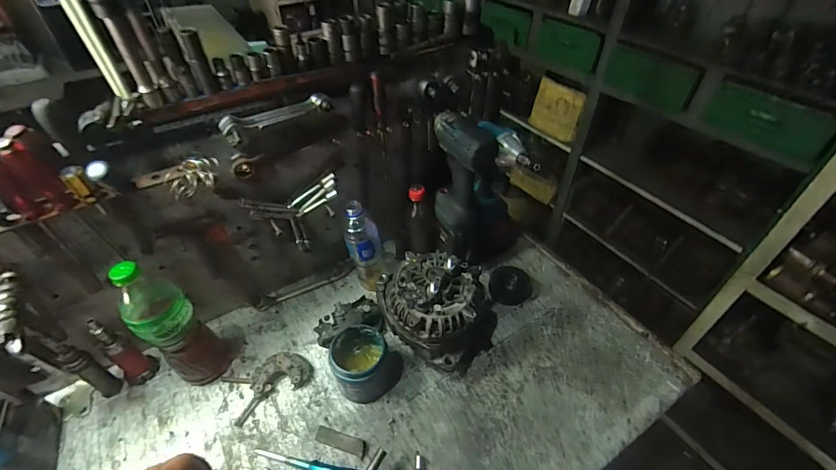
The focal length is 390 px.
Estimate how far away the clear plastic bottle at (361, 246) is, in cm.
74.9
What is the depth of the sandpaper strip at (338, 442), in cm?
60.3
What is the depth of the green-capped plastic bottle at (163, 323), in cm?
59.9
